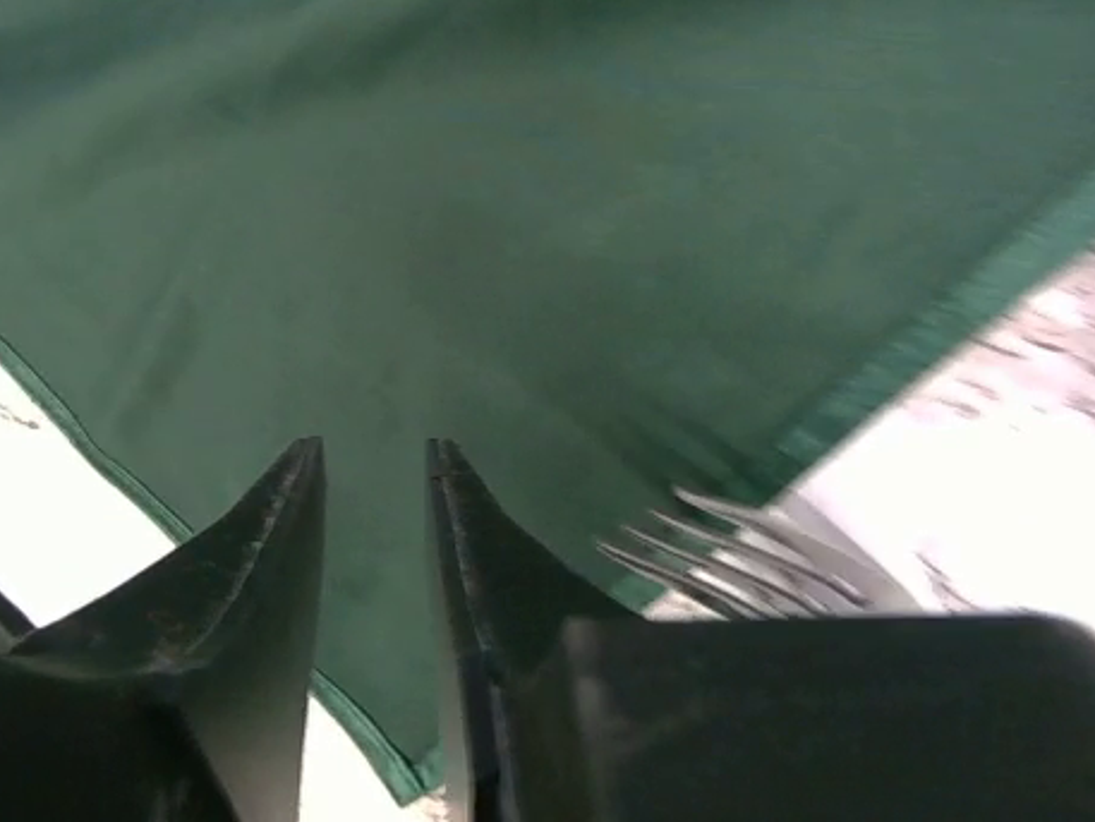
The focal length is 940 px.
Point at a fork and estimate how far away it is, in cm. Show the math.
Position in the image: (758, 561)
Edge pixels: (597, 545), (879, 567)
Span in the image = sqrt((879 - 597)^2 + (567 - 545)^2) = 283 px
True span: about 5.0 cm
Depth = focal length * true span / span in the image = 940 * 5.0 / 283 = 16.6 cm
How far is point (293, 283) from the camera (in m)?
0.200
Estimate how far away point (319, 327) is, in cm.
20.0
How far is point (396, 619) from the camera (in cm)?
21.8
